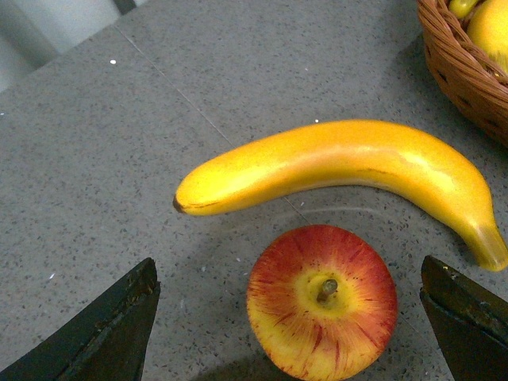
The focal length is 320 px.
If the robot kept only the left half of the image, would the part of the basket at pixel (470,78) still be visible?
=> no
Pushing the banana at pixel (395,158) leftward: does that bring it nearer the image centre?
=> yes
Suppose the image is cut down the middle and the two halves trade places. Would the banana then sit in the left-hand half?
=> yes
